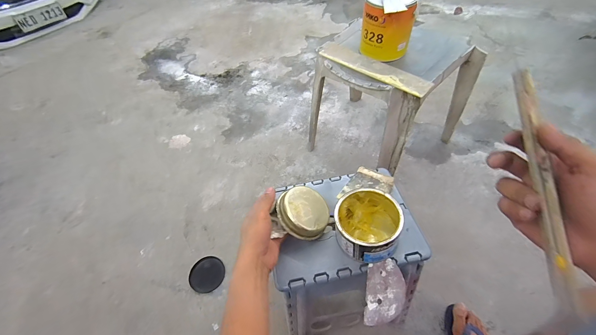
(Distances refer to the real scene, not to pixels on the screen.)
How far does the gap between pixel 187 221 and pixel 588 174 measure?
106.3 centimetres

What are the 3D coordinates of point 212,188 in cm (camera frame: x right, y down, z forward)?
(-36.5, 9.0, 110.5)

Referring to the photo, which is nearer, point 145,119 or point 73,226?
point 73,226

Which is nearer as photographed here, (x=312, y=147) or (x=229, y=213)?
(x=229, y=213)

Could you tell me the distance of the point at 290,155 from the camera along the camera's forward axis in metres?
1.195

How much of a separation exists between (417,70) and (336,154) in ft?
1.595

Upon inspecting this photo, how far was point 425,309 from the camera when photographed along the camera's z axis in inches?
29.44

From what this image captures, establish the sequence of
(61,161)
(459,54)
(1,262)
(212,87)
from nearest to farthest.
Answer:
(459,54), (1,262), (61,161), (212,87)

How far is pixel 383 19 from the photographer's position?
0.769 meters

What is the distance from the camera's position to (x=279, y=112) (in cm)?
142.0

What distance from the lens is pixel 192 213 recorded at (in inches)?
40.82

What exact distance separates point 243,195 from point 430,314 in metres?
0.746

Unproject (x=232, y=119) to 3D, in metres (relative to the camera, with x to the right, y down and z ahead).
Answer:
(-0.358, -0.262, 1.423)

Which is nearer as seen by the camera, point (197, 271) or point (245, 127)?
point (197, 271)

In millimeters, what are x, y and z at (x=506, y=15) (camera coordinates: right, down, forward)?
(1676, -1222, 2085)

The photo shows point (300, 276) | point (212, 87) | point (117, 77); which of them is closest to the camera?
point (300, 276)

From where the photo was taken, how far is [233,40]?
2178 millimetres

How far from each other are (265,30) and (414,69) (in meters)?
1.830

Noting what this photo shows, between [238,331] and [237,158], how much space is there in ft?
3.132

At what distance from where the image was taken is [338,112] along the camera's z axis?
1.391 m

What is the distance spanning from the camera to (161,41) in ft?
7.470

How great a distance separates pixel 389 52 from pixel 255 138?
2.346ft

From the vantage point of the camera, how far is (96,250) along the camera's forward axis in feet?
3.150
